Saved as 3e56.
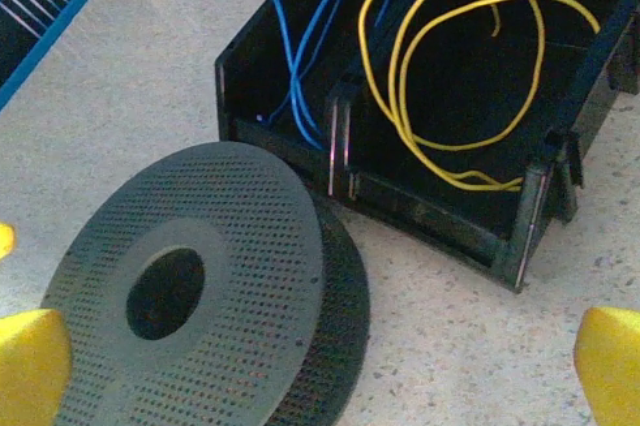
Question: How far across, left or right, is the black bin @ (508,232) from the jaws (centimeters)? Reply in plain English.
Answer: Laterally, the black bin @ (508,232) lies away from the gripper tips by 9.1cm to the right.

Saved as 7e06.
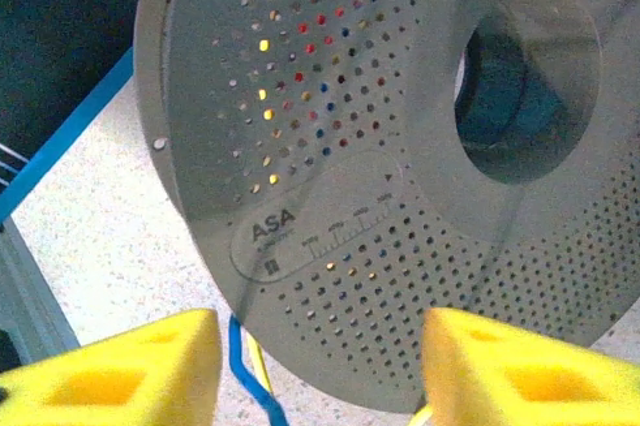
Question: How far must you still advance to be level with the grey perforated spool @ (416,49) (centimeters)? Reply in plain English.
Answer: Ignoring sideways offset, the grey perforated spool @ (416,49) is ahead of the fingertips along the gripper's axis by 4.9cm.

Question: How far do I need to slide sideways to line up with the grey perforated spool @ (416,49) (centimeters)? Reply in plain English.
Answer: The TCP must translate sideways to align with the grey perforated spool @ (416,49), by 2.2cm to the right.

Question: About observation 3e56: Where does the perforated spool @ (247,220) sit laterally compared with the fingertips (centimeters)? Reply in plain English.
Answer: Relative to the jaws, the side-to-side position of the perforated spool @ (247,220) is 3.9cm to the left.

